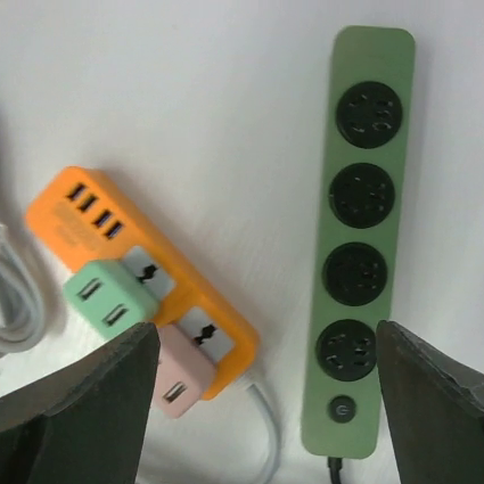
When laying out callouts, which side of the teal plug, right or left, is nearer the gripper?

right

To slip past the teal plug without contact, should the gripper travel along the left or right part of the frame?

right

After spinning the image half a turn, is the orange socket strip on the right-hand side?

yes

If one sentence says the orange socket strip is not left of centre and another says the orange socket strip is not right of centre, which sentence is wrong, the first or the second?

the first

